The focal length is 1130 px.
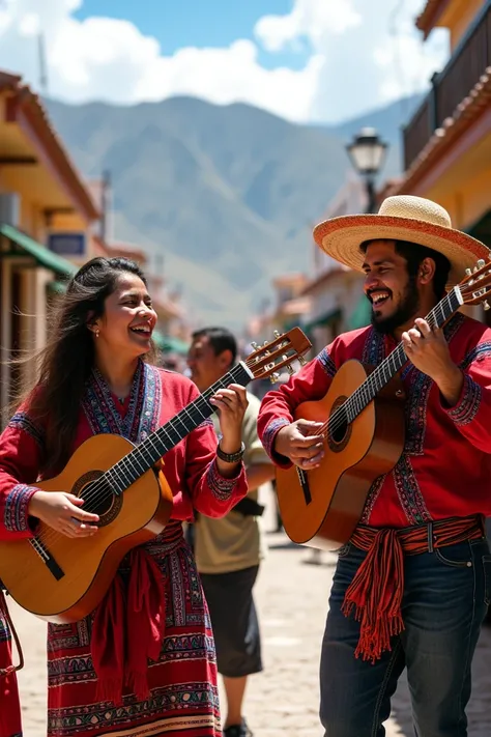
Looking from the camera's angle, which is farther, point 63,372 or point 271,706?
point 271,706

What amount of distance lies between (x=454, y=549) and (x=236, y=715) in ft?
7.92

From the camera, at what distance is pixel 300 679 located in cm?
673

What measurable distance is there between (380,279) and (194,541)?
2.67 m

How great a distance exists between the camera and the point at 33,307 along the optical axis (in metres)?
17.3

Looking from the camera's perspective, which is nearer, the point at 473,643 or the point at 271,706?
the point at 473,643

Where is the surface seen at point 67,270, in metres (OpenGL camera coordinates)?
(-2.21, 1.23, -14.05)

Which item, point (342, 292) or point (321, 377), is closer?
point (321, 377)

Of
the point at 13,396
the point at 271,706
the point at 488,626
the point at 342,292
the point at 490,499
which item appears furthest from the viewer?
the point at 342,292

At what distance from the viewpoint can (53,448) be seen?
379 centimetres

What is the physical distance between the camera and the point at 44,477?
3.80 m

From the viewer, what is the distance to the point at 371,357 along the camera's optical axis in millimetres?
3715

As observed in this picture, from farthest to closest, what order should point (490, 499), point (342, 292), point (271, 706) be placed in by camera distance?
1. point (342, 292)
2. point (271, 706)
3. point (490, 499)

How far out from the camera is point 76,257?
67.3 feet

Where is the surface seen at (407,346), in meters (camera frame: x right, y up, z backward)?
(0.46, 0.06, -3.16)

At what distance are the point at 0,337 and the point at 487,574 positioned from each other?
11.8m

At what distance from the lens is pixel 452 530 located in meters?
3.39

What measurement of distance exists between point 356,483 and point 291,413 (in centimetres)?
54

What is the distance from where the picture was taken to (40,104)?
11984 mm

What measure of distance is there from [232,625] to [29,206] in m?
12.8

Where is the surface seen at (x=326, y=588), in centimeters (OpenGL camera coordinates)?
(73, -196, -1006)

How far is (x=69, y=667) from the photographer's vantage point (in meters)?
3.54

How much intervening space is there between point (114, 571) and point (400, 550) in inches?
35.4
